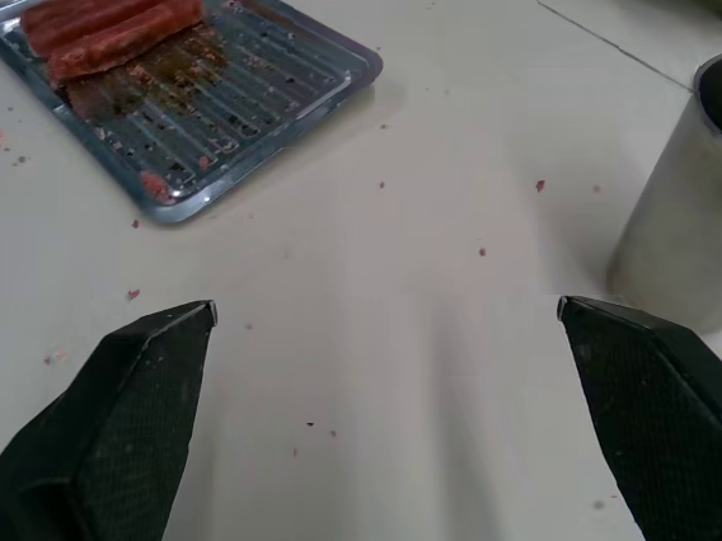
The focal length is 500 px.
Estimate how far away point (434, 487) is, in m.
0.158
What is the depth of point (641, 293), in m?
0.185
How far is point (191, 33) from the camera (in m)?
0.304
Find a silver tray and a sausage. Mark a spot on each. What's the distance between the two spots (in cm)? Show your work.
Silver tray: pixel (181, 121), depth ≈ 25.5 cm
Sausage: pixel (108, 48), depth ≈ 27.6 cm
Gap in the image plane ≈ 6.8 cm
Depth gap = 27.6 − 25.5 = 2.1 cm
Distance = √(gap in the image plane² + depth gap²) = √(6.8² + 2.1²) = 7.1 cm
